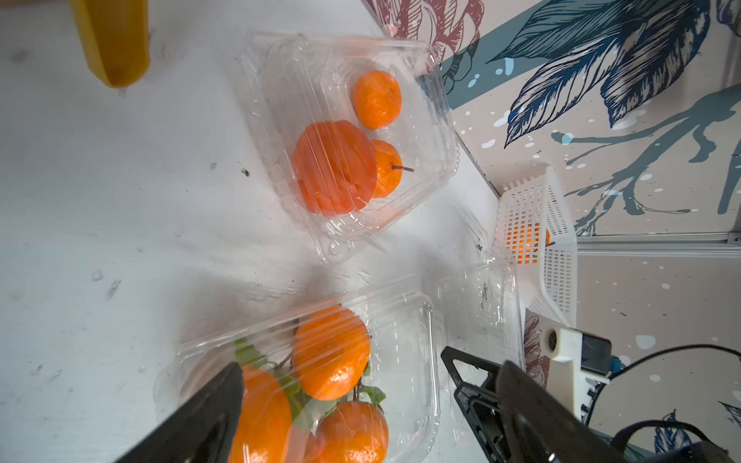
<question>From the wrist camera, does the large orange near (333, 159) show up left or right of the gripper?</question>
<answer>Left.</answer>
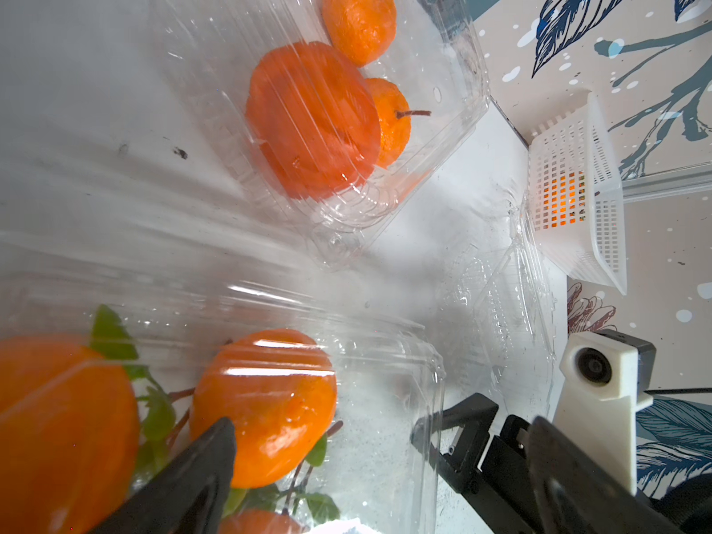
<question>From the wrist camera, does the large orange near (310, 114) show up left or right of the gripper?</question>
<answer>Left.</answer>
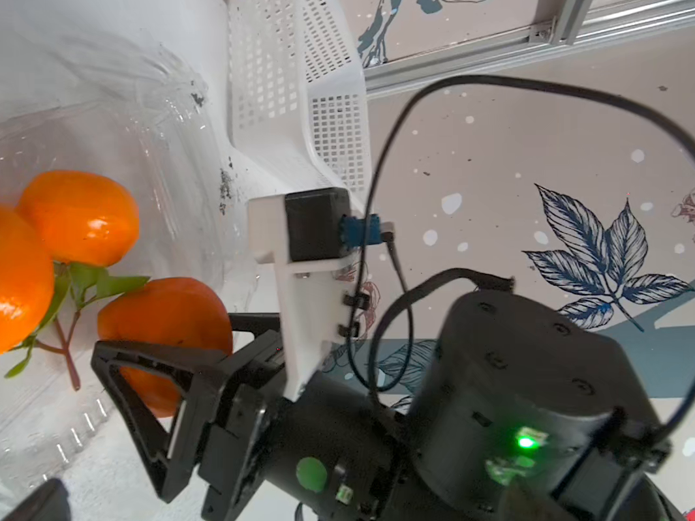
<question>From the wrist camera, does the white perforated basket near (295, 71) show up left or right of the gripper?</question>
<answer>Right.</answer>
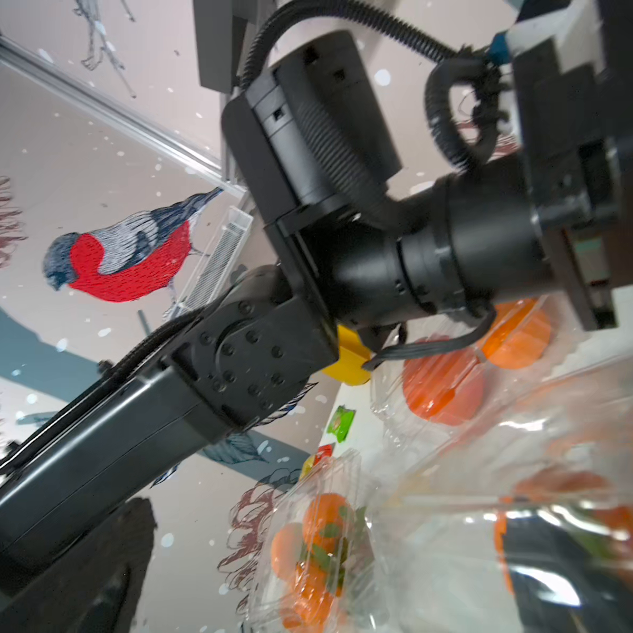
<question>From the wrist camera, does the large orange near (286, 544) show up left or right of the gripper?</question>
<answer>Left.</answer>
